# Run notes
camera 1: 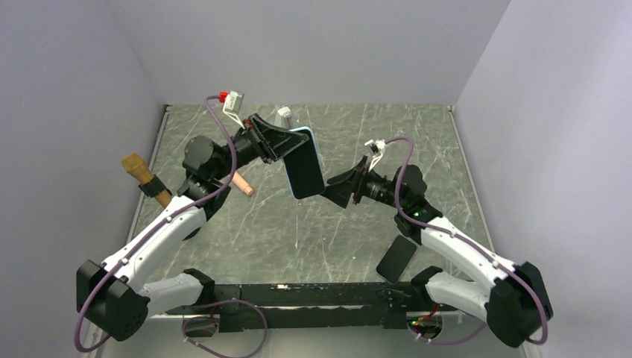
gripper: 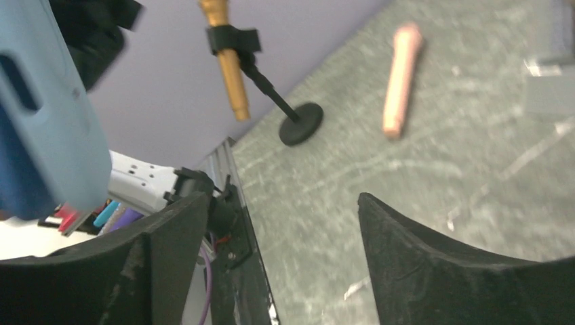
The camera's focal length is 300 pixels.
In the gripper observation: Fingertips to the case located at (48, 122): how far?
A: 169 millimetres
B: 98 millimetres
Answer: B
